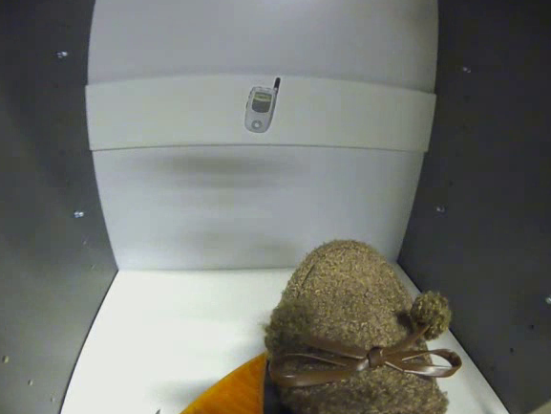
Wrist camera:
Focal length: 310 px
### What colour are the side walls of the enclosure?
Dark grey

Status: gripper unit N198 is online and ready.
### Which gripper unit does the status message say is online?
N198

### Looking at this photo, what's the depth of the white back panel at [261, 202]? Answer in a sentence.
The range from the camera to the white back panel at [261, 202] is 30.2 cm.

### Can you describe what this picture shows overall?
The picture looks into a box-like space with a white floor, a white back and dark sides. A fuzzy brown item with a shiny brown bow and a pompom is at the bottom, with something orange beside it. A small picture of a mobile phone with an antenna is on the back.

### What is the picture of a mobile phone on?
It is on the white strip that runs across the back wall.

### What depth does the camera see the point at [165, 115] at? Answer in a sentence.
The camera sees the point at [165, 115] at a depth of 25.3 cm.

